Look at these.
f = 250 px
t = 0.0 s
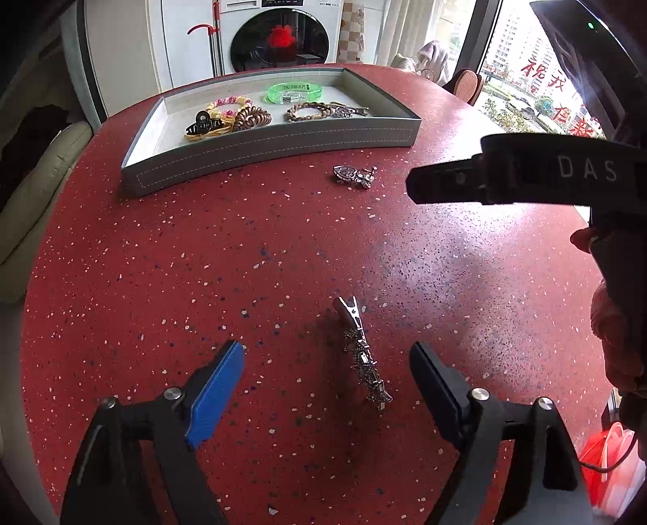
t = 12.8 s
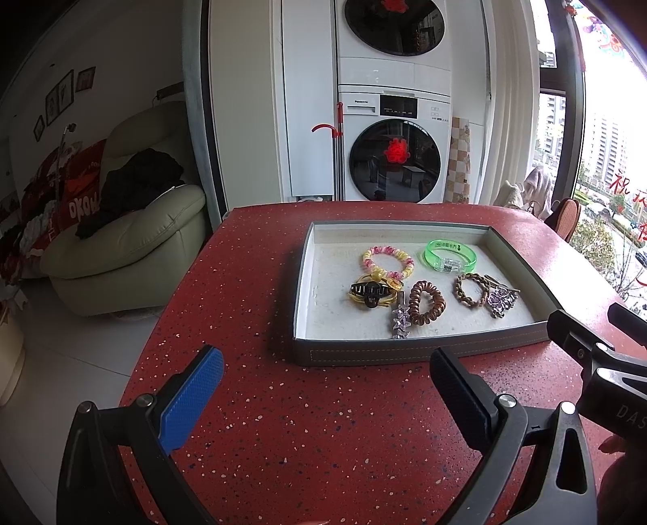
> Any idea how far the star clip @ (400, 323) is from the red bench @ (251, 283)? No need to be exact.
18 centimeters
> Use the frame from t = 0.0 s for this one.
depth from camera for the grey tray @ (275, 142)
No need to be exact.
18 centimeters
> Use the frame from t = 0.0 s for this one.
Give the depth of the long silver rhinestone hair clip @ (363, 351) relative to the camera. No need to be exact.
12 centimeters
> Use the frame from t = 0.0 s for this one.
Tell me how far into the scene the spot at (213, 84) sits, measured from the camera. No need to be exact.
25 centimeters
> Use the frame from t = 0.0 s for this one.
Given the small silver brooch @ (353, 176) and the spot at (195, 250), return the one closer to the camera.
the spot at (195, 250)
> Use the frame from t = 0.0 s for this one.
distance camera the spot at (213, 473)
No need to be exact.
9 centimeters
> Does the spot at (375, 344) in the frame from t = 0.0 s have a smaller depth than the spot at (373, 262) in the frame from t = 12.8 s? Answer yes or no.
yes
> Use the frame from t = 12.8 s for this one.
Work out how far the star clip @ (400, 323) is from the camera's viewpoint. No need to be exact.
22 centimeters
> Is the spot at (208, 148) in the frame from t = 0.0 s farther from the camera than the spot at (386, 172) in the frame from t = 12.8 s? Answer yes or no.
no
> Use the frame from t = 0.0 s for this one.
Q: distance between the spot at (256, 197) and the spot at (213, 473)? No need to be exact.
18 centimeters
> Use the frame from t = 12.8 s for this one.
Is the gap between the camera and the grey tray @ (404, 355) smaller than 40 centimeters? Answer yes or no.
yes
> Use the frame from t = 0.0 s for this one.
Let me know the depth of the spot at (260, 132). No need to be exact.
17 centimeters
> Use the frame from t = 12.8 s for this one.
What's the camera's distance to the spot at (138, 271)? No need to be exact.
76 centimeters
